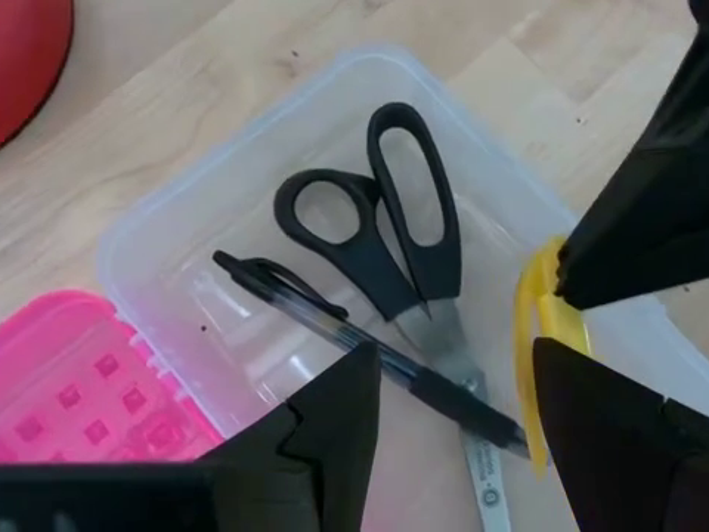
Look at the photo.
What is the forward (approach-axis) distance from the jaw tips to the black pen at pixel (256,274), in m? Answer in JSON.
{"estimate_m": 0.071}
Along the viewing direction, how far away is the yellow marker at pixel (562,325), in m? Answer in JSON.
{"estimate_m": 0.107}
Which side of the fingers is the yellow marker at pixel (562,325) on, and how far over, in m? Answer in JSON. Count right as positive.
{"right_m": 0.024}
